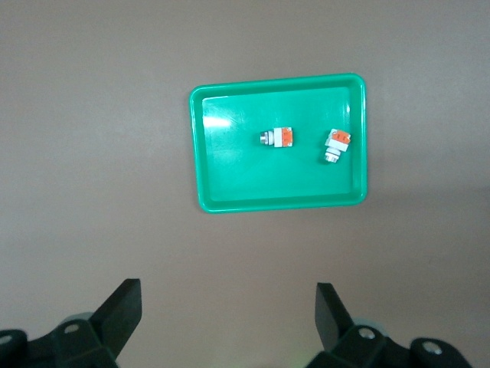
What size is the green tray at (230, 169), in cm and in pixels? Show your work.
Physical size: about 33.5 cm
Opposite edges: (194, 149), (366, 138)
Size in the image = sqrt((366 - 194)^2 + (149 - 138)^2) = 172 px
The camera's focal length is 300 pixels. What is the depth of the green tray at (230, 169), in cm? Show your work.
Depth = focal length * physical size / size in the image = 300 * 33.5 / 172 = 58.4 cm
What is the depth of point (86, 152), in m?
0.622
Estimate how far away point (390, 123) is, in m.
0.586
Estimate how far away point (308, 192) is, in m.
0.616
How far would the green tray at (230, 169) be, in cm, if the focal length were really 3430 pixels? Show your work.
Depth = focal length * physical size / size in the image = 3430 * 33.5 / 172 = 668.1 cm
